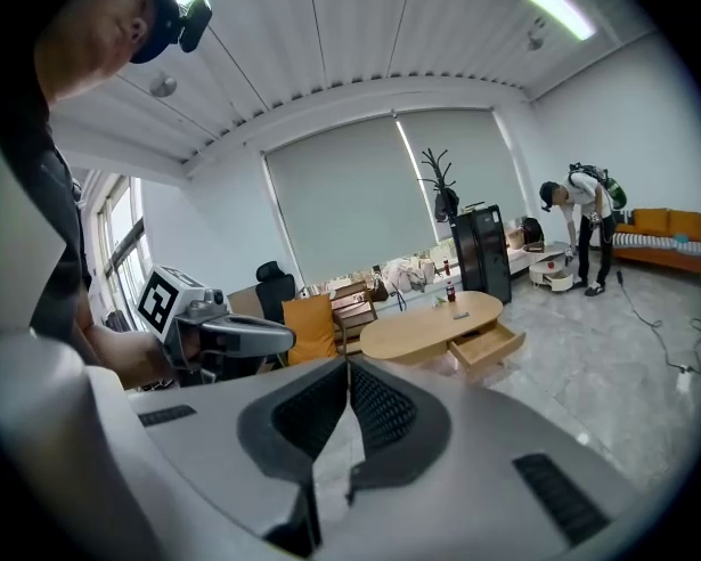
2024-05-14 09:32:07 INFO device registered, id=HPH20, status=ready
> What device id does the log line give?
HPH20
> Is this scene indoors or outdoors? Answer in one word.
Indoors
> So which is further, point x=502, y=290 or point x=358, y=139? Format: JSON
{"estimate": "point x=358, y=139"}
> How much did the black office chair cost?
The photo can't tell us the price of the chair.
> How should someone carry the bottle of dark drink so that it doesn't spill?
Upright, with a firm grip
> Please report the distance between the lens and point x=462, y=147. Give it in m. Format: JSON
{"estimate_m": 1.67}
